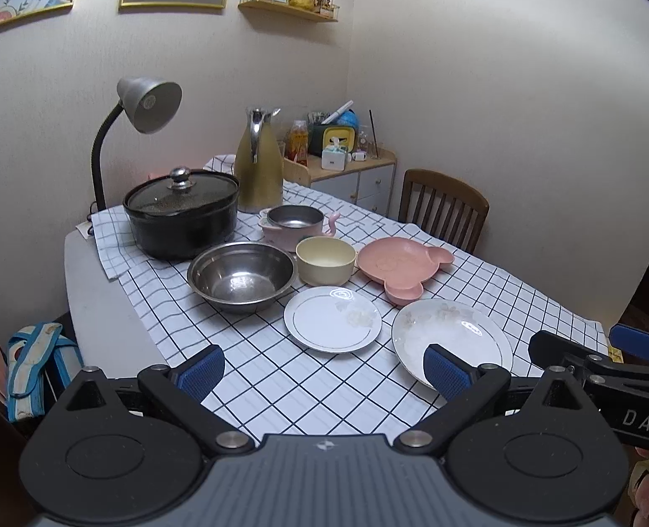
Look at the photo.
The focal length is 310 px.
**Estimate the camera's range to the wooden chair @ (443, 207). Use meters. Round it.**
Approximately 1.33 m

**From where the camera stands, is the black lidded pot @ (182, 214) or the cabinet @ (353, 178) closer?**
The black lidded pot

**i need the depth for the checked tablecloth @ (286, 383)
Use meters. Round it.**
Approximately 0.39 m

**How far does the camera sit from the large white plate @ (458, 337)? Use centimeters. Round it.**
Approximately 47 cm

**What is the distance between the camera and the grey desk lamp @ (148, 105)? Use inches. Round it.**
Approximately 22 in

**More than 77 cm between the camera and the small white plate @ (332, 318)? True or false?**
False

